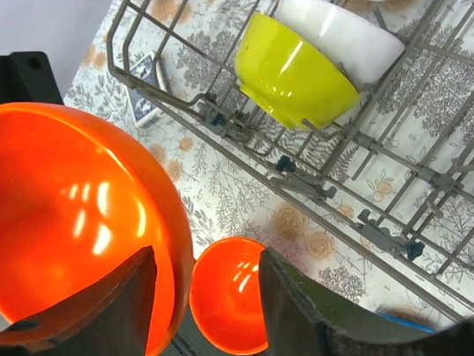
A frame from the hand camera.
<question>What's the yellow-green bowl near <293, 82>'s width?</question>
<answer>5.8 centimetres</answer>
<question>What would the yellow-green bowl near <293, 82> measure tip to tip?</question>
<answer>9.6 centimetres</answer>
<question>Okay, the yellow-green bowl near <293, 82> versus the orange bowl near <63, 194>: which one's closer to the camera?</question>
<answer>the orange bowl</answer>
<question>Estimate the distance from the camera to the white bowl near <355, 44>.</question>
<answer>27.1 centimetres</answer>
